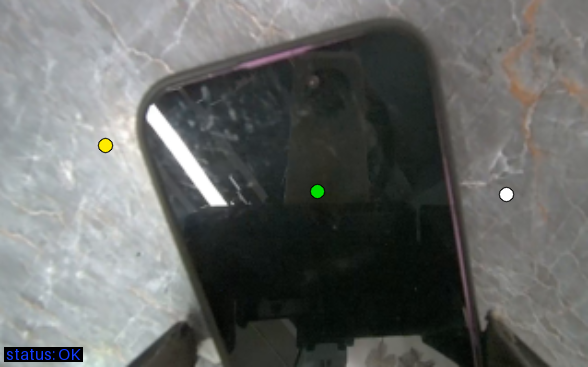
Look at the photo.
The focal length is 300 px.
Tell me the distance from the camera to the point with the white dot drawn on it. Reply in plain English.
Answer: Roughly 8.5 cm.
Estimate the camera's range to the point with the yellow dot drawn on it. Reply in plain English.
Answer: Around 9.2 cm.
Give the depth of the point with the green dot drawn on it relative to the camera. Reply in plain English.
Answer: It's roughly 8.7 cm from the lens.
